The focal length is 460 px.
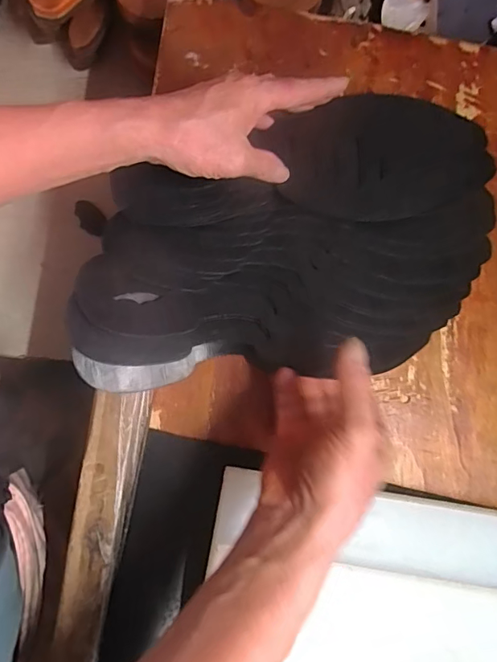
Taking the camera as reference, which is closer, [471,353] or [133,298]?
[133,298]

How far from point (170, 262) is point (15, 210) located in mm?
311

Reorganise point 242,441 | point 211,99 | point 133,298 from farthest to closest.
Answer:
point 242,441, point 133,298, point 211,99

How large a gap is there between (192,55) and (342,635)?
48.1cm

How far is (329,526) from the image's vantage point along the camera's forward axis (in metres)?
0.28

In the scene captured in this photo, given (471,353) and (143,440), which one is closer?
(143,440)

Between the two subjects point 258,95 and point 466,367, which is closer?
point 258,95

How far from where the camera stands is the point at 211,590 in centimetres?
28.9

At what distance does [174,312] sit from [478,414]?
27.8 cm

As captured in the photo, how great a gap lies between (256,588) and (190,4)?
18.10 inches

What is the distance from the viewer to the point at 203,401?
390 mm

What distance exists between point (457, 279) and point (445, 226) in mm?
47

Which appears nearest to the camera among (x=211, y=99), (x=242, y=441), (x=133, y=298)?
(x=211, y=99)

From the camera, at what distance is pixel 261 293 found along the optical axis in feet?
1.24

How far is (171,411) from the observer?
0.39 m

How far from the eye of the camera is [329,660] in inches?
13.94

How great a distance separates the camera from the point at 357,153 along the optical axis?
1.272ft

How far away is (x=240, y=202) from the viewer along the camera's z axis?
37.5 cm

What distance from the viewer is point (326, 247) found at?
1.261ft

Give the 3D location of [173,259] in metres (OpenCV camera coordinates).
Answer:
(-0.061, -0.058, 0.366)

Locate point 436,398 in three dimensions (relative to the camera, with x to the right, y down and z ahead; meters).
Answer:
(0.160, 0.056, 0.413)

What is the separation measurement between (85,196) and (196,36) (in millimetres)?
255

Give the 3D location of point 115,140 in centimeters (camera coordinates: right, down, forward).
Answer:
(-8.9, -12.7, 29.6)
